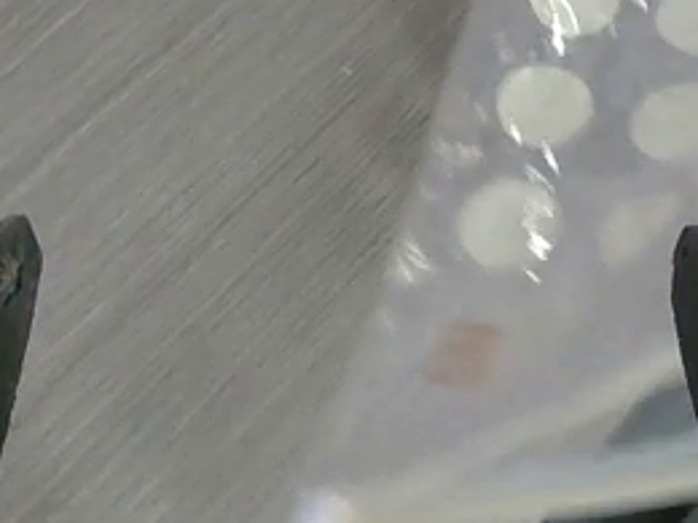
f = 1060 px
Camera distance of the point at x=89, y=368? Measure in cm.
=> 38.0
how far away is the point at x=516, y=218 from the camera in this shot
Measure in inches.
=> 16.4
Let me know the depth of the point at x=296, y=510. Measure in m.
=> 0.388
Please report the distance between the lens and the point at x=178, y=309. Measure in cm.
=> 38.8
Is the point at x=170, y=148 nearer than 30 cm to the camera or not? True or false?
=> False
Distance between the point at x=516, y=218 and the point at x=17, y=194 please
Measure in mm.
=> 188
